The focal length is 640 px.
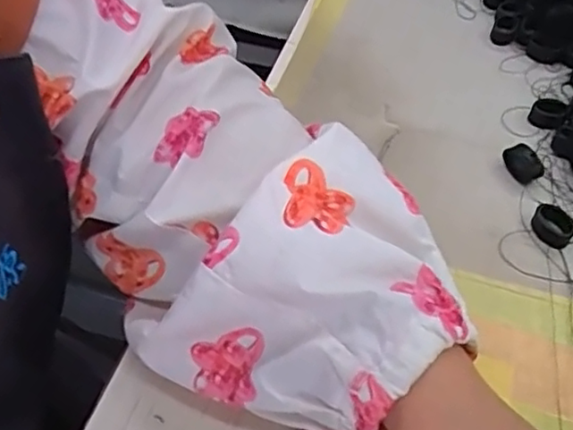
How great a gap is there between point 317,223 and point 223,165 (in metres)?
0.053

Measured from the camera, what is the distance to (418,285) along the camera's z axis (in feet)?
0.700

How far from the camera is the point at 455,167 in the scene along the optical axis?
0.326 meters

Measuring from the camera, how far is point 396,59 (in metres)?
0.390

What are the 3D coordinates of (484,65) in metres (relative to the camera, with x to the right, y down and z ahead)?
(0.119, -0.090, 0.376)

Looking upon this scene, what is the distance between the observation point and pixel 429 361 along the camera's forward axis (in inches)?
7.63

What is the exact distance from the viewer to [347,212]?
0.225 m

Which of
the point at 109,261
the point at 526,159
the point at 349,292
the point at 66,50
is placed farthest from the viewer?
the point at 526,159

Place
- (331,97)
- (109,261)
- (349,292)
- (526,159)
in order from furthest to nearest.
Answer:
1. (331,97)
2. (526,159)
3. (109,261)
4. (349,292)

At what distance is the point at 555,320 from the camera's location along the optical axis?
0.885 ft

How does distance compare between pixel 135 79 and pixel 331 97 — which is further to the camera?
pixel 331 97

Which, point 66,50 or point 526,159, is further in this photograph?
point 526,159

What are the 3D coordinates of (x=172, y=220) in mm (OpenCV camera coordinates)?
(-43, 2, 242)

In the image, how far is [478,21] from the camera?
0.399 m

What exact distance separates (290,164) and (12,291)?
0.383 feet

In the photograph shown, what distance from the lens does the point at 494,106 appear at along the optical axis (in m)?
0.354

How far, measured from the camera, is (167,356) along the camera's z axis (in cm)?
22.9

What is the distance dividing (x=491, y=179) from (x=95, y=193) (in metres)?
0.190

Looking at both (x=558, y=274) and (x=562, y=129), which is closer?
(x=558, y=274)

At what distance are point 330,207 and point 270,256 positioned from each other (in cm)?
3.0

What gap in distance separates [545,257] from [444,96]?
119 mm

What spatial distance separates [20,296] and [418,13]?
293mm

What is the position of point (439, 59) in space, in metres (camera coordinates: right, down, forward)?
(0.093, -0.095, 0.383)
